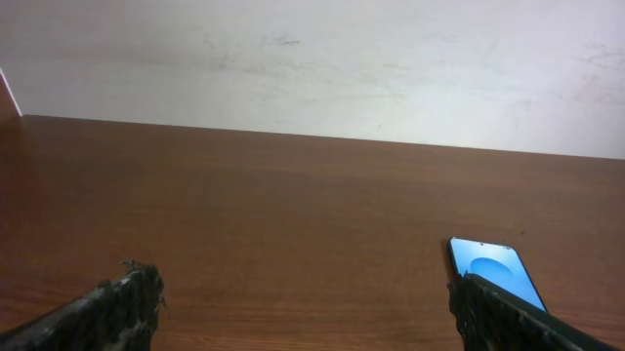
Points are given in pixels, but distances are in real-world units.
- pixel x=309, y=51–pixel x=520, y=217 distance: 42.2 centimetres
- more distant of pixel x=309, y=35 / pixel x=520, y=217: pixel x=309, y=35
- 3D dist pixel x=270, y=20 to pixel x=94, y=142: 36.6 centimetres
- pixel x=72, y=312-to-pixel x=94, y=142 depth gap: 47.4 centimetres
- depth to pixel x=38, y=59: 57.1 centimetres
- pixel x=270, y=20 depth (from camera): 53.3 centimetres
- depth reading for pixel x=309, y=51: 55.5 centimetres
